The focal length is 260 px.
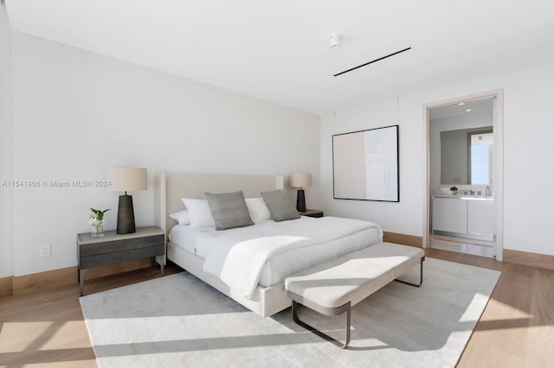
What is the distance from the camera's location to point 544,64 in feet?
11.0

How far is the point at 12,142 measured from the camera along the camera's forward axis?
2.58 m

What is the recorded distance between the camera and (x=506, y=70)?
140 inches

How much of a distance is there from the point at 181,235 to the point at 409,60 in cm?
355

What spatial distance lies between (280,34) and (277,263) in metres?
2.24

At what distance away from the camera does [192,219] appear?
3.21 metres

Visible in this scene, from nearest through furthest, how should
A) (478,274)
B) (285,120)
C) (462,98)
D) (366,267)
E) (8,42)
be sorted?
(366,267) → (8,42) → (478,274) → (462,98) → (285,120)

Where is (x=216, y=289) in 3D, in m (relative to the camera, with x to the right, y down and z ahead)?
(-0.63, 1.10, 2.71)

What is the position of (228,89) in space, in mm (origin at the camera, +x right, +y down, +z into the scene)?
(-795, -1540, 4230)

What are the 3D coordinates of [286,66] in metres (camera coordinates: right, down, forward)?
(0.13, -1.53, 3.40)

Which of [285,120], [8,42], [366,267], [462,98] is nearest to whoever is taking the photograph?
[366,267]

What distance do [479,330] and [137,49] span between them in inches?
164

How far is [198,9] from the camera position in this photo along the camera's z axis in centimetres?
226

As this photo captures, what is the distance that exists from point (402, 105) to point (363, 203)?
1.94 metres

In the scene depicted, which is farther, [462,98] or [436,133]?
[436,133]

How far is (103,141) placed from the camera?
3086mm

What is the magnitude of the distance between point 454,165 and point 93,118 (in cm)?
674

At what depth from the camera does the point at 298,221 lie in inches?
141

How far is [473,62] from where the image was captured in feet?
10.9

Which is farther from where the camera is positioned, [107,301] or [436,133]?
[436,133]

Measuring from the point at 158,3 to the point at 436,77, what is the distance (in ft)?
12.1

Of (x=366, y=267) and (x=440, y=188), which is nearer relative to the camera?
(x=366, y=267)

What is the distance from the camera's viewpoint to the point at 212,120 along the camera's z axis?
4078 mm
